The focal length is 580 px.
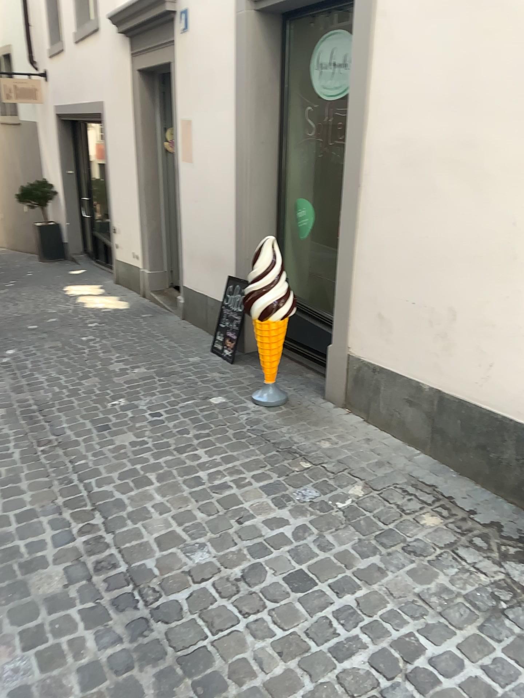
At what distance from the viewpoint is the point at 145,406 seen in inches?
133

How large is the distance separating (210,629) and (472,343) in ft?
4.76

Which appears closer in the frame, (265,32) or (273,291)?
(273,291)

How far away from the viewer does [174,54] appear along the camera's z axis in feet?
15.9

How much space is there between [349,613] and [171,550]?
675 millimetres

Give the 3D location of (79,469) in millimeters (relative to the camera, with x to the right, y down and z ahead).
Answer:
(-844, 560, 2670)

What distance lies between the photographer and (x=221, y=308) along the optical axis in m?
4.32

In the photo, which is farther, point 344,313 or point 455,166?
point 344,313

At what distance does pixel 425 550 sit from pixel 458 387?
72cm

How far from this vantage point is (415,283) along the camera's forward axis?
260 centimetres

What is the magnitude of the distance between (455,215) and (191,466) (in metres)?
1.58

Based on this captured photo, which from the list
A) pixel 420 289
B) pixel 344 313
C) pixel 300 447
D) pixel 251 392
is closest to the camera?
pixel 420 289

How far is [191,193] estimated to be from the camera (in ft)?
16.3

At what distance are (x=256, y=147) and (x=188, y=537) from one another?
2690mm

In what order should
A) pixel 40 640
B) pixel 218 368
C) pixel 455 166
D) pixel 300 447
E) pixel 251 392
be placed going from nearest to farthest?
1. pixel 40 640
2. pixel 455 166
3. pixel 300 447
4. pixel 251 392
5. pixel 218 368

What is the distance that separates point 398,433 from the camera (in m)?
2.85

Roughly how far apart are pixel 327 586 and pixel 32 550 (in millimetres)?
1065

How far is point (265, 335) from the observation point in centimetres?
324

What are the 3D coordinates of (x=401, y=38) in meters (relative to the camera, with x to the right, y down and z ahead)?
(0.58, -1.31, 2.46)

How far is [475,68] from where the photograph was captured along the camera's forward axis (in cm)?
214

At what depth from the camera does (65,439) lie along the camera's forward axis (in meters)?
3.00

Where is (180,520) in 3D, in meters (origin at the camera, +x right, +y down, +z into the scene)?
(-0.32, 0.68, 2.26)

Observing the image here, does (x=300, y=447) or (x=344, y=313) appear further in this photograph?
(x=344, y=313)
